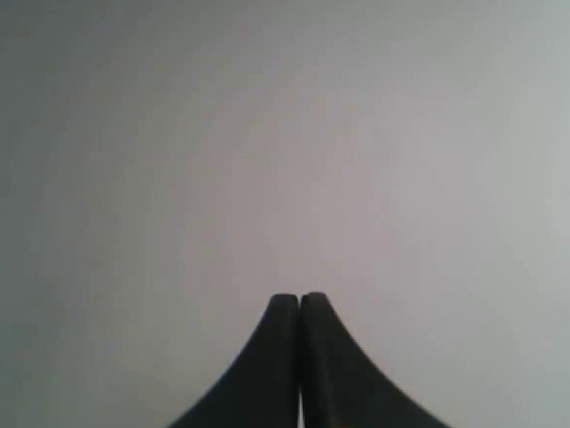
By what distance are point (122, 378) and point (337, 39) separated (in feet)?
1.243

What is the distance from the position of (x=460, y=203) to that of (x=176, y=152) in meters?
0.276

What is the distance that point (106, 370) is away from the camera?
456 mm

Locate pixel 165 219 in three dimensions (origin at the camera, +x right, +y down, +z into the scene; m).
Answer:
(-0.115, 0.005, 0.467)

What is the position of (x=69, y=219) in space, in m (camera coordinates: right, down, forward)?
(-0.204, 0.005, 0.464)

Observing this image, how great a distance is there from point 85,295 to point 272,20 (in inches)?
12.50

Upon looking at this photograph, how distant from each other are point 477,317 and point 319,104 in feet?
0.819

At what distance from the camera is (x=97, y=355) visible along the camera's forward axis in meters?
0.457

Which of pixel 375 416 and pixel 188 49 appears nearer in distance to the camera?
pixel 375 416

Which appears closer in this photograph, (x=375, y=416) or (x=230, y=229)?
(x=375, y=416)

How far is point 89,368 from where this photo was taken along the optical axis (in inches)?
17.95

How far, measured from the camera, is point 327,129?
1.536 ft

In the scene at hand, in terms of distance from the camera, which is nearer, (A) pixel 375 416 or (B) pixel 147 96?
(A) pixel 375 416

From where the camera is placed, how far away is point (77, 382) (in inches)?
17.94

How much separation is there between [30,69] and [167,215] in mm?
195

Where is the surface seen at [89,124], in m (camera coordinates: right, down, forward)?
(-0.188, -0.086, 0.468)

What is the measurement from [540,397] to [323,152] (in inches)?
11.69

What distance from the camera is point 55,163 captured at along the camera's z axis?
46.6 centimetres

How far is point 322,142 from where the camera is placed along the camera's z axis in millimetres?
468

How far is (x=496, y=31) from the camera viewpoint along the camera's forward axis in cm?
46.3

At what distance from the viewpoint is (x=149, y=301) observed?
0.461 meters
